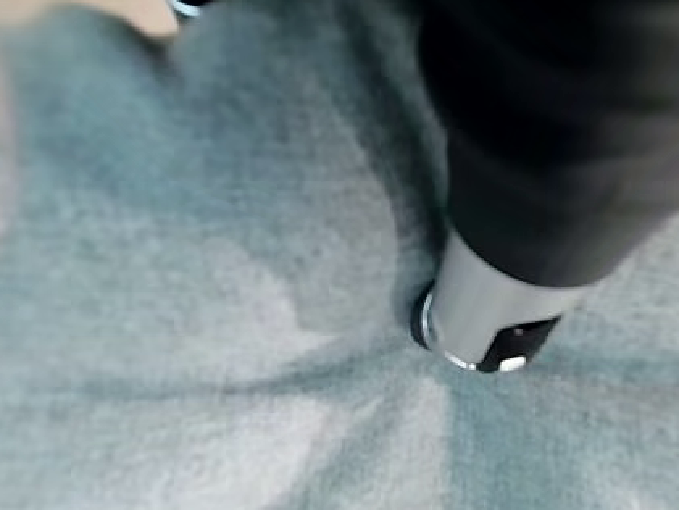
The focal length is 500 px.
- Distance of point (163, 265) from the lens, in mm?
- approximately 90 mm
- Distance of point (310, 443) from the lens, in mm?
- approximately 99 mm
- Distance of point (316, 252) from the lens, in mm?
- approximately 91 mm
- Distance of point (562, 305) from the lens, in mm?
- approximately 79 mm
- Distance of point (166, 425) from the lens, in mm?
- approximately 93 mm
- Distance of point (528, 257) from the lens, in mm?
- approximately 73 mm
